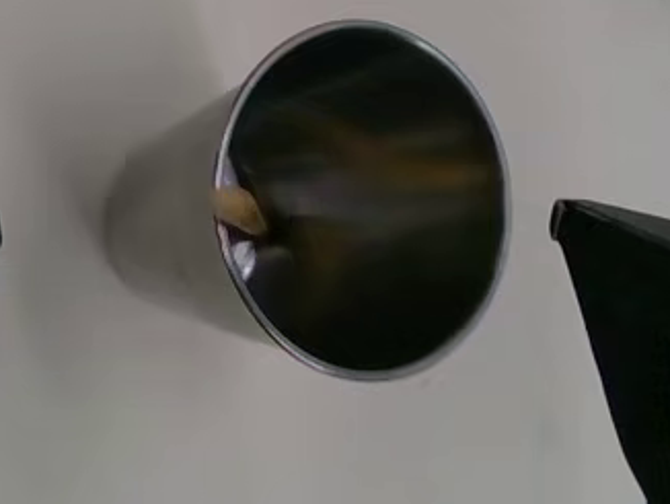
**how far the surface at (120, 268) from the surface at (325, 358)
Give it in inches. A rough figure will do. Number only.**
3

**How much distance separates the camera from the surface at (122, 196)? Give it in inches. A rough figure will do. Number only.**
8

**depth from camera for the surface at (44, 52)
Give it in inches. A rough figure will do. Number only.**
7

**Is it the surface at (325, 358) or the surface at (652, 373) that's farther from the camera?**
surface at (325, 358)

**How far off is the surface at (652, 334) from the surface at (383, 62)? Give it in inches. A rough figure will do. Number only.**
3

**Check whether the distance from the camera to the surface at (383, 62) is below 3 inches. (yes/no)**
no

